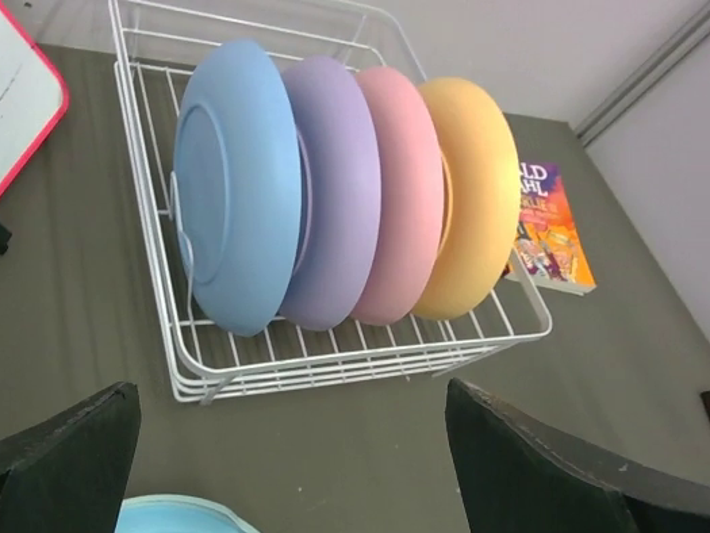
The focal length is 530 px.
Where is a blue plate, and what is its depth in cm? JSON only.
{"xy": [235, 138], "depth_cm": 30.1}
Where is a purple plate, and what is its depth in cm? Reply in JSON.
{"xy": [341, 172], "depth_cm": 31.5}
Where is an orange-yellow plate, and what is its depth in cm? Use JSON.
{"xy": [476, 142], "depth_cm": 36.7}
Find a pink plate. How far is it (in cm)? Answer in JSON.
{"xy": [410, 223], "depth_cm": 33.9}
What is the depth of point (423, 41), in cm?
65.3
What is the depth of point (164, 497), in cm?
32.7
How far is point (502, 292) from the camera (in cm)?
60.0
